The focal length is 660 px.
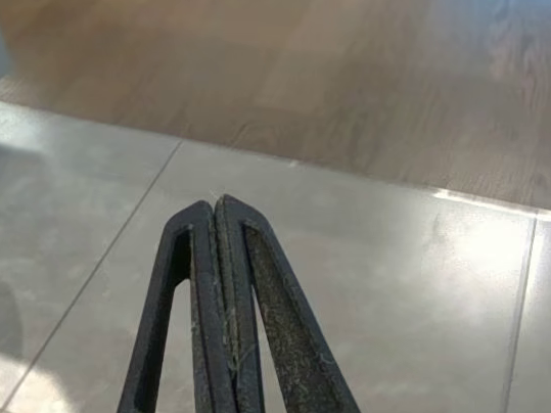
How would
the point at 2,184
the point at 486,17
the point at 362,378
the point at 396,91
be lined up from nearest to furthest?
the point at 362,378 → the point at 2,184 → the point at 396,91 → the point at 486,17

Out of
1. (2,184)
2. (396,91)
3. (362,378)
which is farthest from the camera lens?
(396,91)

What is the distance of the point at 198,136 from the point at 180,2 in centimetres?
46.6

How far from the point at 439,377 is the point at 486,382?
5.4 cm

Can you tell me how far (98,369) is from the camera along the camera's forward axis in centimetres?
84.4

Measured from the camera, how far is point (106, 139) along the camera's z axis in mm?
1170

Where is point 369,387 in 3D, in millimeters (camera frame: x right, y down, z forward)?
(114, 229, 836)

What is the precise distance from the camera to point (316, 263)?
978 millimetres

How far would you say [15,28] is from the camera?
144.6 cm

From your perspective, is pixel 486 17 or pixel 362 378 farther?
pixel 486 17

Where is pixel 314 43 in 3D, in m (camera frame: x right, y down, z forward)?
(0.071, -0.325, 1.376)

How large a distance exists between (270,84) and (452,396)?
26.91 inches

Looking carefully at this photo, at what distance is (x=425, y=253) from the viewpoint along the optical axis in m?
0.99

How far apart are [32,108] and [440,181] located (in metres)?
0.76

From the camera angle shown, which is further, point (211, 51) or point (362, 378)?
point (211, 51)

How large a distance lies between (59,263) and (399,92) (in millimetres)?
687

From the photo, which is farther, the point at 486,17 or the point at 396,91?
the point at 486,17

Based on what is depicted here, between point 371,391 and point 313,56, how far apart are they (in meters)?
0.73

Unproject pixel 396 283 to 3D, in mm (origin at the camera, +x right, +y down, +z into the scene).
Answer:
(164, 111, 955)

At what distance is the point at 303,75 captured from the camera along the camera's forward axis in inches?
51.18

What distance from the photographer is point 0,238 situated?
100.3 cm

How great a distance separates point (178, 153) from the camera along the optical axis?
3.737ft

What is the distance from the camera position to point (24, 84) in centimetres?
129.5
